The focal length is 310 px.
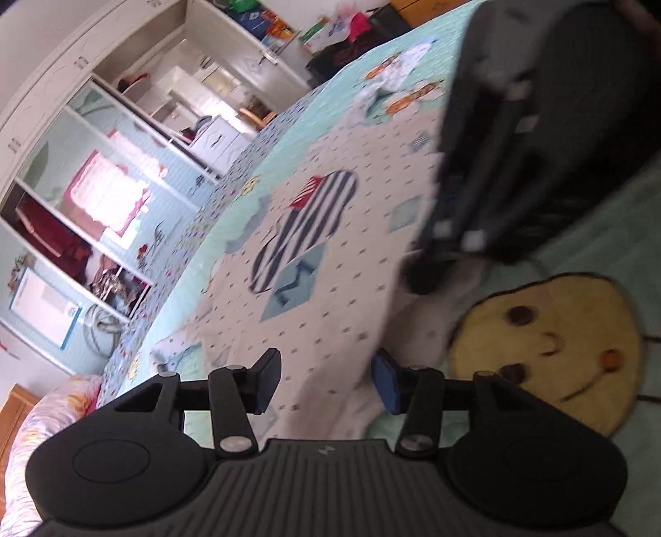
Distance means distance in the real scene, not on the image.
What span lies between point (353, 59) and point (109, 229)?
2.092m

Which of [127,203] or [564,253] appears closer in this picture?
[564,253]

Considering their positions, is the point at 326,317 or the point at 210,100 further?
the point at 210,100

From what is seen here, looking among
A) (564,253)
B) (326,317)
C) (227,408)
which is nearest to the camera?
(227,408)

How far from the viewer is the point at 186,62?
3.784m

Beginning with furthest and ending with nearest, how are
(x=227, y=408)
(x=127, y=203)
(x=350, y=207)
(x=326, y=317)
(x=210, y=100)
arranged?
(x=210, y=100) > (x=127, y=203) > (x=350, y=207) > (x=326, y=317) > (x=227, y=408)

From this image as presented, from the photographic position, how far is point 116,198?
1.902m

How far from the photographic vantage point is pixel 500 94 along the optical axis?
0.078m

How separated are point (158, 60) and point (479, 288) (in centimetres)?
386.0

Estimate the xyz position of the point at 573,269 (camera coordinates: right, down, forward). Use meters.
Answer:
(0.111, -0.005, 0.105)

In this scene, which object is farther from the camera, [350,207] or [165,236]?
[165,236]

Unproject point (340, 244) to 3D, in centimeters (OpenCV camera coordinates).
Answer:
(1.2, -3.1, 26.4)

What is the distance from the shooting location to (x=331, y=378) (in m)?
0.179

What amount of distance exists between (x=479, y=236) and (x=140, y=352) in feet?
2.852

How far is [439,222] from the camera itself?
111 millimetres

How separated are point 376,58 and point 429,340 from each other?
830mm

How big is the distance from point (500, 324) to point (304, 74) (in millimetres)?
2898

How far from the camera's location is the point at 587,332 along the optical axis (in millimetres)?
88

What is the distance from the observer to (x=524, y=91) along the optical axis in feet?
0.208

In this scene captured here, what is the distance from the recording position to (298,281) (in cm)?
28.0

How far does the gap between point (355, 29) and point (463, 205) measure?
2.106 m

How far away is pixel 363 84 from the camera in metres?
0.596

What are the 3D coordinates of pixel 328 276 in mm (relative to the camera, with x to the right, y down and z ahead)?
(2, -4, 249)
